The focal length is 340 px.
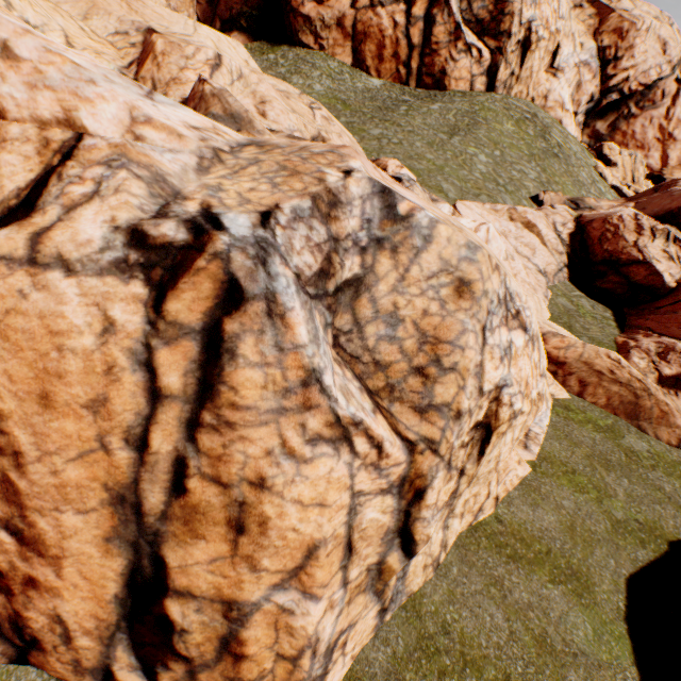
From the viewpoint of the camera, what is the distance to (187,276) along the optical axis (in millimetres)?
4699

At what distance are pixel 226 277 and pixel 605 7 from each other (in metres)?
69.8

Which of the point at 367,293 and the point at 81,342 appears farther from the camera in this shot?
the point at 367,293

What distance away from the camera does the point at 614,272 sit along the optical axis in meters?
19.8

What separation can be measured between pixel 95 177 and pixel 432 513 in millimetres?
7823

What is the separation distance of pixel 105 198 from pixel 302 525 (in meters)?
5.69

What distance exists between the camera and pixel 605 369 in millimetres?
13148

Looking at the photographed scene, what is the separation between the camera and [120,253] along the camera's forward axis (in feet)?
15.6

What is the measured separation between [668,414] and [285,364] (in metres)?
14.7

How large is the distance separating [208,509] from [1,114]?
6.87m

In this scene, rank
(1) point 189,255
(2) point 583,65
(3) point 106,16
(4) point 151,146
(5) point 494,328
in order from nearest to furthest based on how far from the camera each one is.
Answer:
(1) point 189,255, (4) point 151,146, (5) point 494,328, (3) point 106,16, (2) point 583,65

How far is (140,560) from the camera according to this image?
5.22m

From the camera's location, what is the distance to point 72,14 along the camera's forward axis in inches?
749

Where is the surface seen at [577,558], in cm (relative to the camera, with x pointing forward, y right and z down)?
(855, 594, 546)

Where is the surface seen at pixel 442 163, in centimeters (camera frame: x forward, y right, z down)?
(2483, 741, -1292)

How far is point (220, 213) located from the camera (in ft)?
17.0

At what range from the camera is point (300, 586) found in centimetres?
548

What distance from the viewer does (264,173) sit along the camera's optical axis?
598 cm

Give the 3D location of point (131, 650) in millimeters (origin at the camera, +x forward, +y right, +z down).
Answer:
(5555, -3411, 5060)

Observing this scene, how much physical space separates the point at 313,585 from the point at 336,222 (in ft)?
19.7

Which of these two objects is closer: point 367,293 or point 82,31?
point 367,293

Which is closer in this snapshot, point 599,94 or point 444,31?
point 444,31

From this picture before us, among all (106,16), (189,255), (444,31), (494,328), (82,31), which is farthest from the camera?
(444,31)
